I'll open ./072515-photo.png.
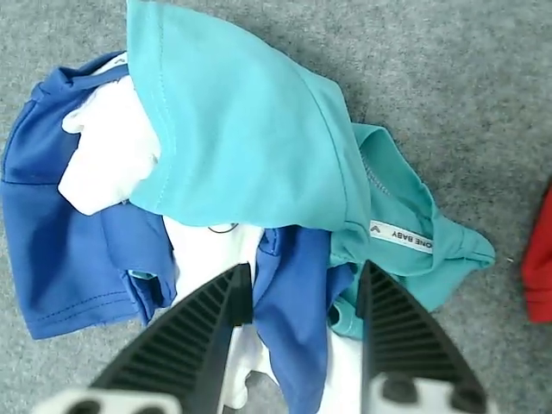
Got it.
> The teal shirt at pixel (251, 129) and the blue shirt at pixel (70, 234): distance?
13.9cm
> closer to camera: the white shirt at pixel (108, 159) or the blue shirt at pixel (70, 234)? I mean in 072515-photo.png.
the white shirt
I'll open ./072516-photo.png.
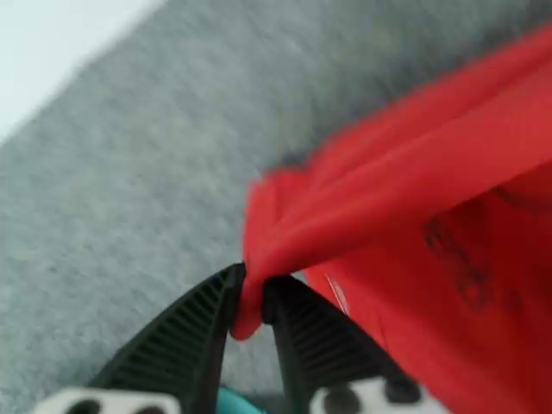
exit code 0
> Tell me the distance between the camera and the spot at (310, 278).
21.2cm
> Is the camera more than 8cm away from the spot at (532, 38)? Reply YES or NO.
YES
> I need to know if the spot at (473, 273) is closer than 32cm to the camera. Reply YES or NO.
YES
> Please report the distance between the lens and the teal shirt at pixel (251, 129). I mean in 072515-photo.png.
16.9cm
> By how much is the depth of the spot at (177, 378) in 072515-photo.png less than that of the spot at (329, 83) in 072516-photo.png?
14.9cm
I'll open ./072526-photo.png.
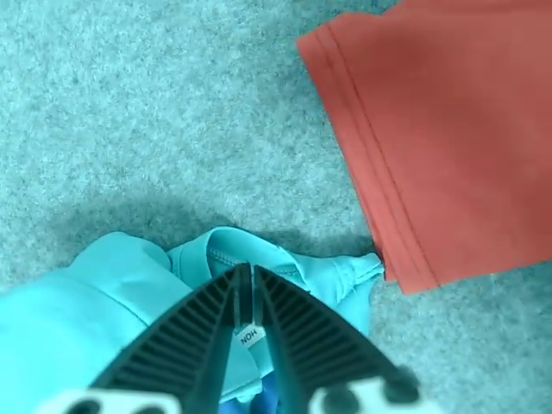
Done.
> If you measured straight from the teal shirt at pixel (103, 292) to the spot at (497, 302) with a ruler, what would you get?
21.0cm
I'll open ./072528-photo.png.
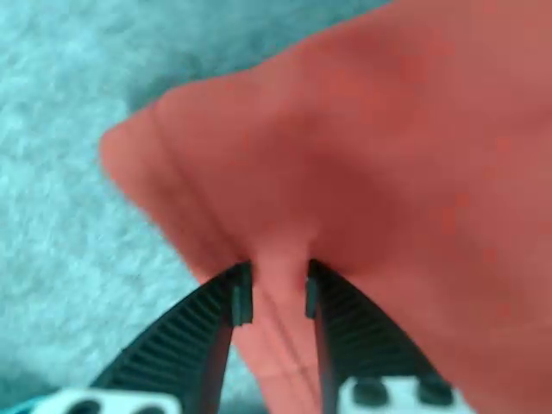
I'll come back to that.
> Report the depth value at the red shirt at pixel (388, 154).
11.6cm
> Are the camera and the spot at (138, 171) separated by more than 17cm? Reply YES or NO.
NO
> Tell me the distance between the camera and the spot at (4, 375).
15.1cm
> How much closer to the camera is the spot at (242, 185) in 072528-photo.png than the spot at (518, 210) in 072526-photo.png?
8.3cm
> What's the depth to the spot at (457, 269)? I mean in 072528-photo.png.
12.5cm
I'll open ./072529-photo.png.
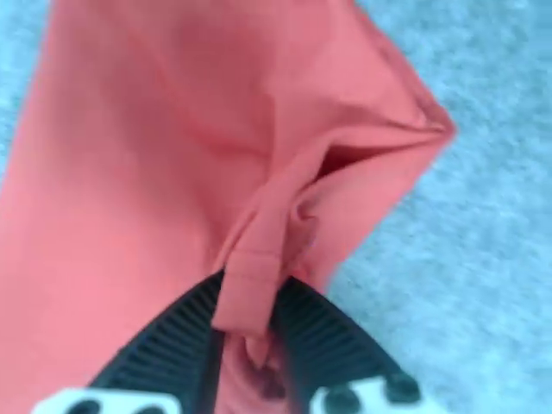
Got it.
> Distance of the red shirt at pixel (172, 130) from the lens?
13.7cm
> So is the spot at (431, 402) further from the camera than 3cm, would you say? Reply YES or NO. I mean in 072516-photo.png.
YES
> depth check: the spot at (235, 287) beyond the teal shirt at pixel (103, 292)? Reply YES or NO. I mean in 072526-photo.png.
NO
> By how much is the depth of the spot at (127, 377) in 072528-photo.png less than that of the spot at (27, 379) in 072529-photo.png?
8.8cm
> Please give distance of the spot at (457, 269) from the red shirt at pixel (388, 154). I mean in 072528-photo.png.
4.4cm
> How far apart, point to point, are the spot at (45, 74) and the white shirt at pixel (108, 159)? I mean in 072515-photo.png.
15.7cm
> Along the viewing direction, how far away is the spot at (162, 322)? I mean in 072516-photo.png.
9.9cm
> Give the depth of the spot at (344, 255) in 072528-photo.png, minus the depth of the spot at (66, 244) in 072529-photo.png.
-2.7cm
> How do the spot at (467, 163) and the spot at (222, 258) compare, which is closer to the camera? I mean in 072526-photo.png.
the spot at (467, 163)
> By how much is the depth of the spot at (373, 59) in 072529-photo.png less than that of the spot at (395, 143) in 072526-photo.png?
8.7cm
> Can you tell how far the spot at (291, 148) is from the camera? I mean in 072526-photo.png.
22.9cm
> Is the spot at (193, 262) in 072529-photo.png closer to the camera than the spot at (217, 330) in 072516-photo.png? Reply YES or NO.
NO
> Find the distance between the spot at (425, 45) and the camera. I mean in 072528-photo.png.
10.9cm
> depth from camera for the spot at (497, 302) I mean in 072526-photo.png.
21.8cm
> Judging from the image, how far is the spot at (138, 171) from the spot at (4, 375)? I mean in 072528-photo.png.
10.2cm
